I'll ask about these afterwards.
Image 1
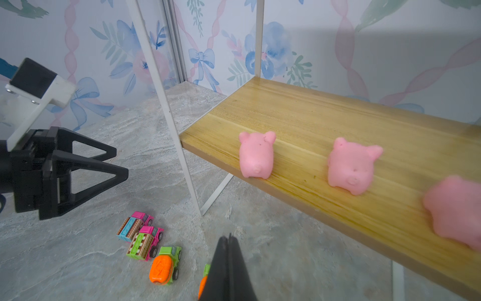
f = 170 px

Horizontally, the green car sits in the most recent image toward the left.
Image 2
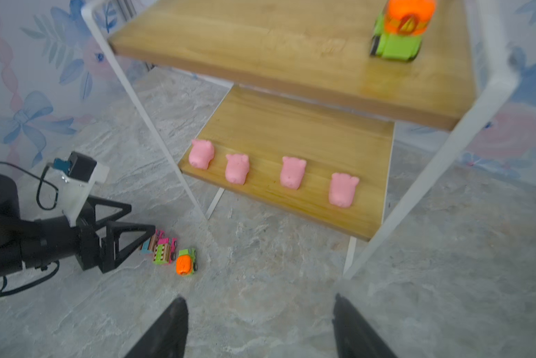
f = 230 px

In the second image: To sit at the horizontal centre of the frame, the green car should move left.
